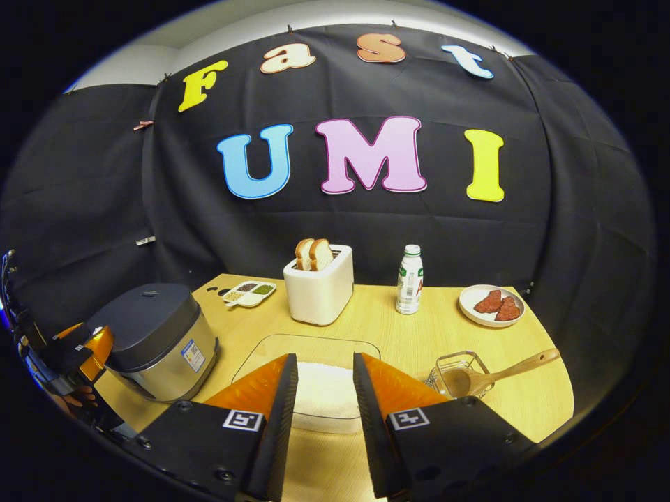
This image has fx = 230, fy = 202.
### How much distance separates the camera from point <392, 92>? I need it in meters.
0.599 m.

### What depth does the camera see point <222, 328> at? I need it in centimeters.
50.7 cm.

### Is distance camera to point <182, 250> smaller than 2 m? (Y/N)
Y.

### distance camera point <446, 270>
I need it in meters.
0.765 m.

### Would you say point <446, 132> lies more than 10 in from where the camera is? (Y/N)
Y.

